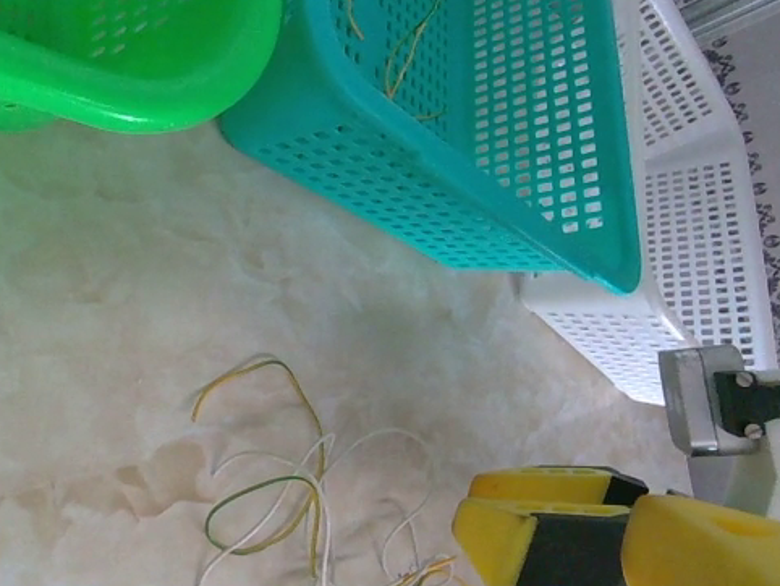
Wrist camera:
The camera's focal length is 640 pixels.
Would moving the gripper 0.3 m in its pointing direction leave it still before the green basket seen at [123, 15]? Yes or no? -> no
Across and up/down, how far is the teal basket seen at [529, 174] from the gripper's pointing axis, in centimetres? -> 14.5 cm to the right; 4.0 cm down
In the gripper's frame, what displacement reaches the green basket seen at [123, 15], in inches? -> 2.7 in to the left; 2.4 in up; 7.6 in forward
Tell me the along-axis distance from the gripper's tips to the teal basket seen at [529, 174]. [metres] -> 0.336 m
